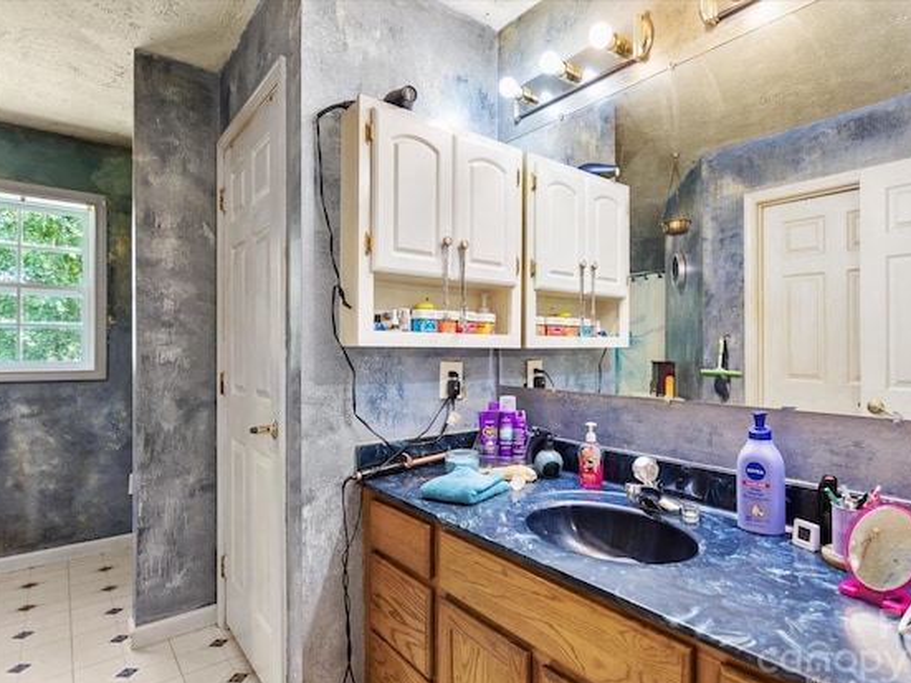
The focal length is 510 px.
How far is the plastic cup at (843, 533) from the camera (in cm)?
98.9
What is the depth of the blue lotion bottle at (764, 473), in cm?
115.1
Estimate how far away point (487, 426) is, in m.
1.850
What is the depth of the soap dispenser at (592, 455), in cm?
153.4
